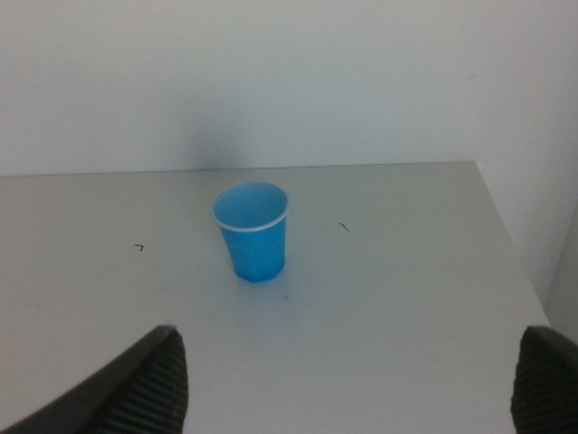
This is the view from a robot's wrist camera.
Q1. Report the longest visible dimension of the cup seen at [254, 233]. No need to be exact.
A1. 9 cm

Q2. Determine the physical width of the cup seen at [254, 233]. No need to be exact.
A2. 6 cm

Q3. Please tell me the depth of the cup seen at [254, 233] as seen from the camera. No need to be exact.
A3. 47 cm

